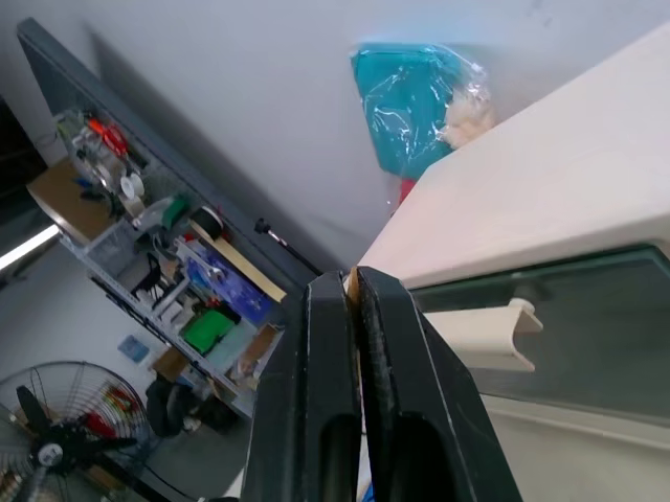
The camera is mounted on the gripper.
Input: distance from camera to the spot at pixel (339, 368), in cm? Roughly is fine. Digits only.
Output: 6
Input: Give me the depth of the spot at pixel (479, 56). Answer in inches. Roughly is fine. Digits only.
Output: 22
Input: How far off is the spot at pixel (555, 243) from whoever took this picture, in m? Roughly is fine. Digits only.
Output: 0.20
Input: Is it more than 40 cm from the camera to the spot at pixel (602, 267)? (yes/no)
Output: No
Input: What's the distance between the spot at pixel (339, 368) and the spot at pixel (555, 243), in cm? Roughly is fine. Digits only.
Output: 17
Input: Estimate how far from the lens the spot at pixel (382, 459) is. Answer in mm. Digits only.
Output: 62
